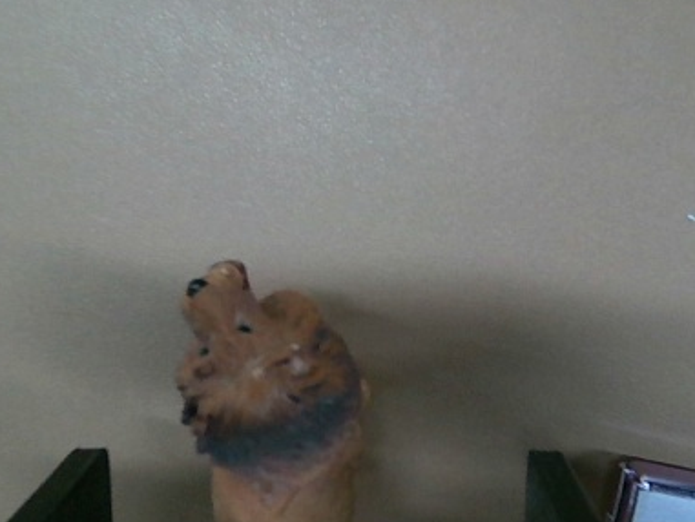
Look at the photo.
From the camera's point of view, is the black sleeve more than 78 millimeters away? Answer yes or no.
no black sleeve in view
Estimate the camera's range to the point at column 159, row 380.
197 millimeters
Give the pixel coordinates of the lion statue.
column 272, row 455
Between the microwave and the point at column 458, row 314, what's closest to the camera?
microwave not visible
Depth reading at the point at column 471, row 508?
197 millimeters
